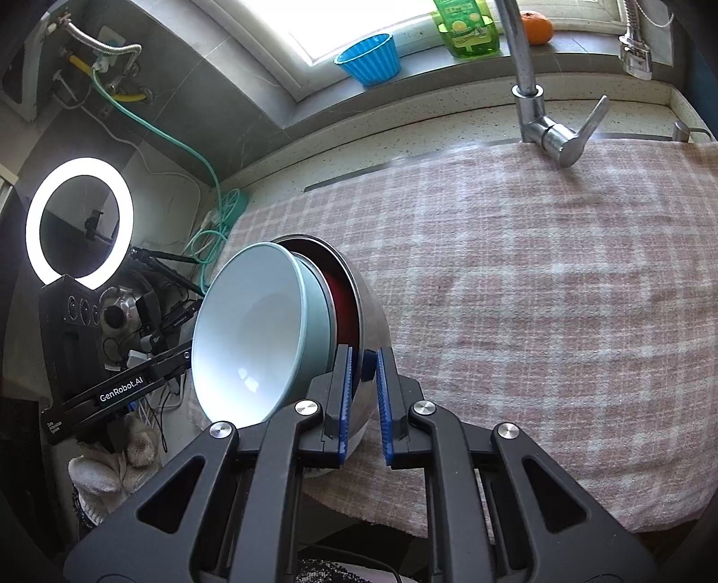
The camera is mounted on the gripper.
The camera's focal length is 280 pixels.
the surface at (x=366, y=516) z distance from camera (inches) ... 8.1
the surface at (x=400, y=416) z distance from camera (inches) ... 2.9
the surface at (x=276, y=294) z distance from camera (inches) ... 6.6
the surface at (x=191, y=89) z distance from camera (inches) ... 14.8
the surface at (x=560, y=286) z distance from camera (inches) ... 7.8
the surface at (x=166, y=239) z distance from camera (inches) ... 23.5
